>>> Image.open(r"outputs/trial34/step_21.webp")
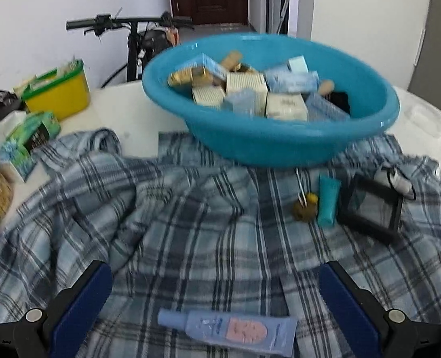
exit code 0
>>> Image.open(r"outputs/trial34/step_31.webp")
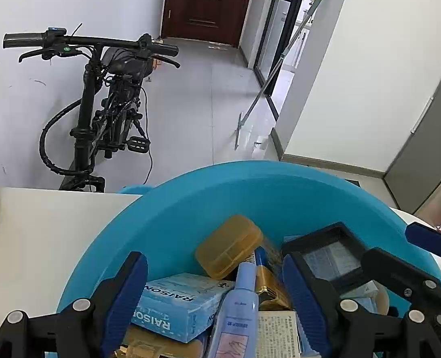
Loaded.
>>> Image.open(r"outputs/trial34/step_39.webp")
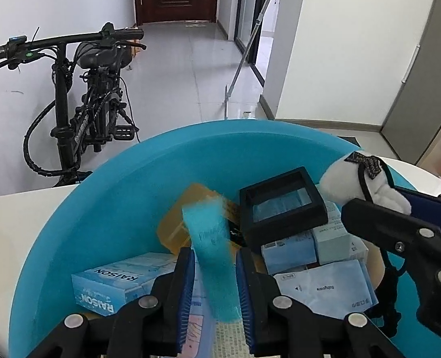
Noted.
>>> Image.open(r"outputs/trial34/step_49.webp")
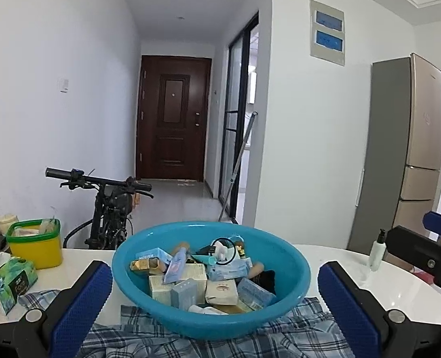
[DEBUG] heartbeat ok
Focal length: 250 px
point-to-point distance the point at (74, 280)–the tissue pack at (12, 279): 14 cm
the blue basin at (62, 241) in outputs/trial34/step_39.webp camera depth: 13 cm
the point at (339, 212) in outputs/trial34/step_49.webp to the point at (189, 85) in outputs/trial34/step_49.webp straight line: 321 cm
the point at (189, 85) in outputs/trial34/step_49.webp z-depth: 405 cm
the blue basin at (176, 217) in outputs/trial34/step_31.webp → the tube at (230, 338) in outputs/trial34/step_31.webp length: 10 cm
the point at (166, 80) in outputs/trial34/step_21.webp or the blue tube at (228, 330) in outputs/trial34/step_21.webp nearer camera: the blue tube at (228, 330) in outputs/trial34/step_21.webp
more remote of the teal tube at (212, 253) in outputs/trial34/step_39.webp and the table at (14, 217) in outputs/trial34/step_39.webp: the table
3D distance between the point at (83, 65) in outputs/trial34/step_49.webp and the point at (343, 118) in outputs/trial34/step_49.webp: 195 cm
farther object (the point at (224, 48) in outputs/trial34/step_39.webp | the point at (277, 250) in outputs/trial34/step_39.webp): the point at (224, 48) in outputs/trial34/step_39.webp
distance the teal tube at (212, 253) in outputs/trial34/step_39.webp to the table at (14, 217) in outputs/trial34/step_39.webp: 29 cm
